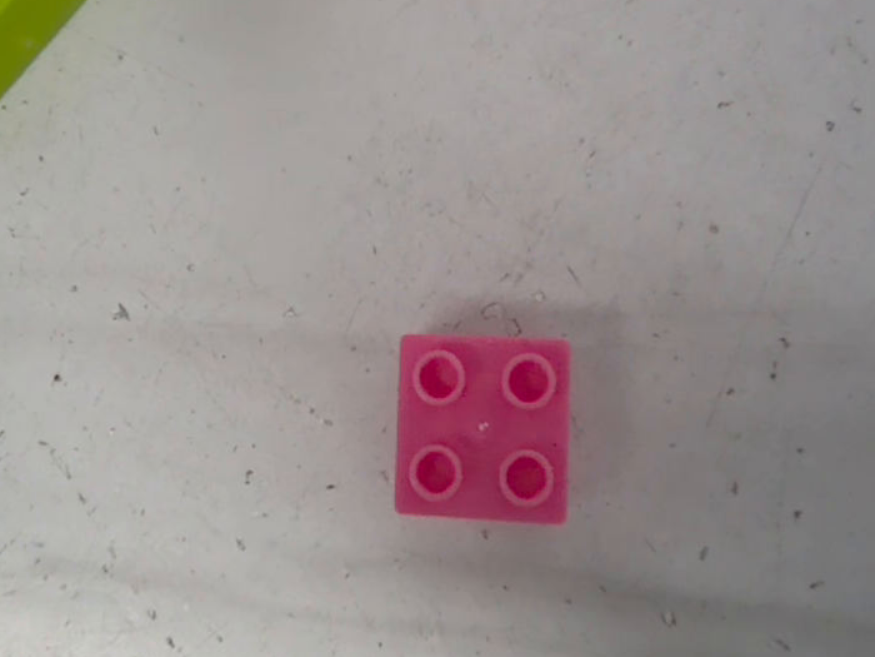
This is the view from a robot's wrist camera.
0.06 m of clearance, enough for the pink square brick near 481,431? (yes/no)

yes

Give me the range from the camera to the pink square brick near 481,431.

Depth: 0.157 m.

